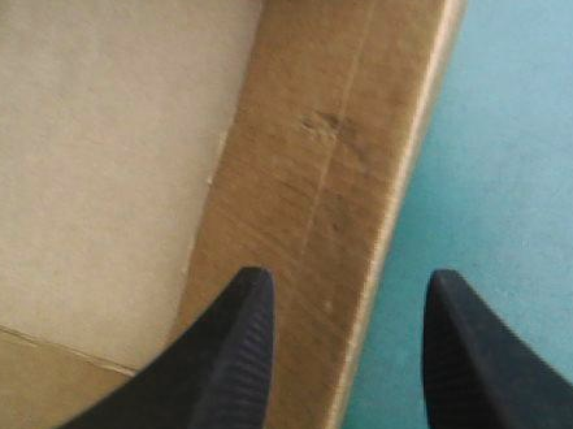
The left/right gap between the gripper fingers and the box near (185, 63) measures 6.6 centimetres left.
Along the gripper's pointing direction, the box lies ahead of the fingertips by 15.4 centimetres.
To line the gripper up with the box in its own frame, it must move 1.3 centimetres up.
